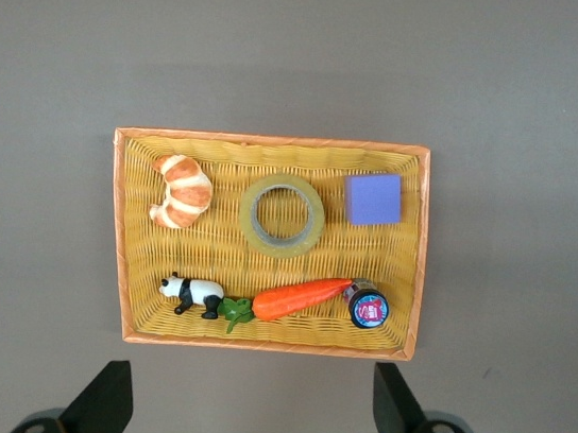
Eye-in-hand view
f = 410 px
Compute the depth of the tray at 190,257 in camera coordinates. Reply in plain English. As far as I can tell, the tray at 190,257 is 58.9 centimeters from the camera.
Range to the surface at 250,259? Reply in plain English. In this image, the depth of the surface at 250,259 is roughly 59.1 centimeters.
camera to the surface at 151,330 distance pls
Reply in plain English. In camera coordinates, the surface at 151,330 has a depth of 55.4 centimeters.
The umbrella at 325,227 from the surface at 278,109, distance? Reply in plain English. I can't tell, because I don't see any umbrella.
